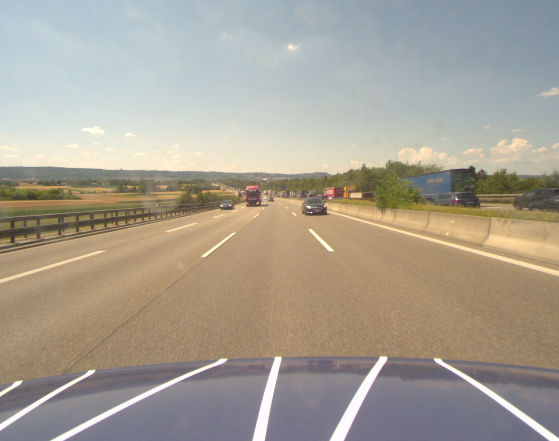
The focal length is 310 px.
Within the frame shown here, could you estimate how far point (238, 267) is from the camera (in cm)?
781

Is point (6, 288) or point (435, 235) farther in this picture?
point (435, 235)

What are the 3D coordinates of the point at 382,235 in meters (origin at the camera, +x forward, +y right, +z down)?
(12.66, 4.16, 0.59)

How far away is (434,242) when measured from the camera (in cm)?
1057

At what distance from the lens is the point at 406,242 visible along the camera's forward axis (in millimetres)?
10700

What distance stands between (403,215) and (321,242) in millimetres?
5435

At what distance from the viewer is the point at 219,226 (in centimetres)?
1955

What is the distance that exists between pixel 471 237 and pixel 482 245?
0.71m

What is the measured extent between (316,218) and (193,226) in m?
8.52

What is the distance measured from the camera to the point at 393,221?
1563cm

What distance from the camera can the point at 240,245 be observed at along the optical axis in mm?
11452

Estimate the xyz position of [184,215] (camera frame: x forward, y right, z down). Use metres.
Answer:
(32.16, -9.89, -0.58)

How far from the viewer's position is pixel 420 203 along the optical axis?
651 inches

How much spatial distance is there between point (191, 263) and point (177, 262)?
15.8 inches

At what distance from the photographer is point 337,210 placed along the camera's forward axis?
2989cm

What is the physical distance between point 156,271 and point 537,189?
42.3 metres

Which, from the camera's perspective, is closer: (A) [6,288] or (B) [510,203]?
(A) [6,288]

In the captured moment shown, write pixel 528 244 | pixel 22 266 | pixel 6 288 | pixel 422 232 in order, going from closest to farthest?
pixel 6 288 < pixel 528 244 < pixel 22 266 < pixel 422 232

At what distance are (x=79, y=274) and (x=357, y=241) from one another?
8494 millimetres

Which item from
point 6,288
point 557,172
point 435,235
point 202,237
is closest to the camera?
point 6,288

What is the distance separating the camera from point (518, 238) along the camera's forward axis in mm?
7524

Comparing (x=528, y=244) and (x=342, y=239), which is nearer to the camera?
(x=528, y=244)

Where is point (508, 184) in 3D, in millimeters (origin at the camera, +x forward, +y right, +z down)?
(38954, 28766, -4609)
